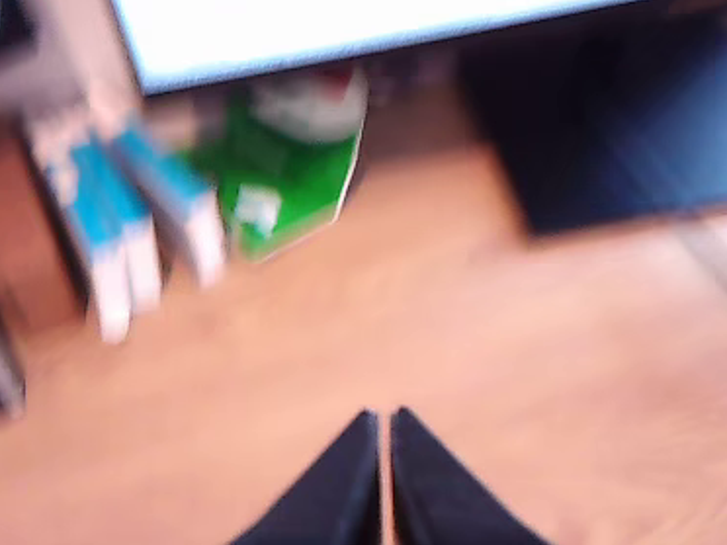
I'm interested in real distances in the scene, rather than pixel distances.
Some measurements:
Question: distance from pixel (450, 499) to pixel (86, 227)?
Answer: 0.347 m

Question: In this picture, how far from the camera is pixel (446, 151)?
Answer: 0.500 m

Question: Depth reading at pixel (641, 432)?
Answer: 0.363 m

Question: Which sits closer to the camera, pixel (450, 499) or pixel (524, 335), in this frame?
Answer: Pixel (450, 499)

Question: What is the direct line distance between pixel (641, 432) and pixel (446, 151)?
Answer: 0.203 m

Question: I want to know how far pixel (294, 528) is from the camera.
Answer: 0.096 m

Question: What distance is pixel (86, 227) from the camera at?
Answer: 0.416 m

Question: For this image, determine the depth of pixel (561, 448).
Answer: 0.363 m

